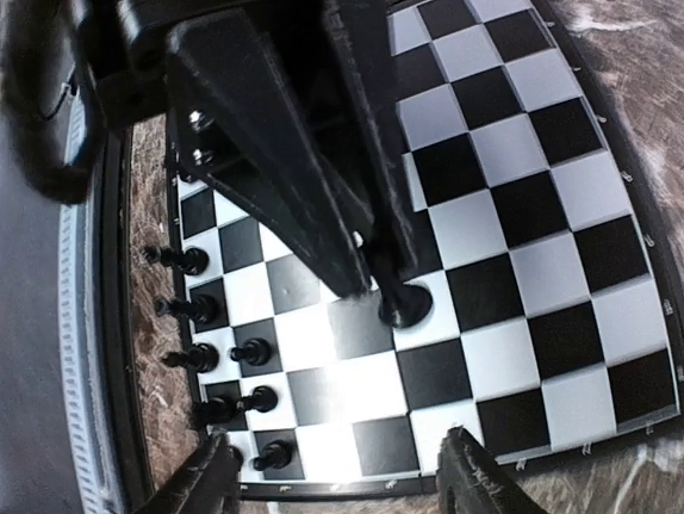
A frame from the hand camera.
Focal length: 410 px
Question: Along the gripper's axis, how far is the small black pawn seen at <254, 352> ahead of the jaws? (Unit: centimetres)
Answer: 10.6cm

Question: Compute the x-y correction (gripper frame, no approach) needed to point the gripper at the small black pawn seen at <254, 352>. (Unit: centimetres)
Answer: 4.6cm left, 5.9cm down

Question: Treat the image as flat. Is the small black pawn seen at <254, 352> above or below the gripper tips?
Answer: above

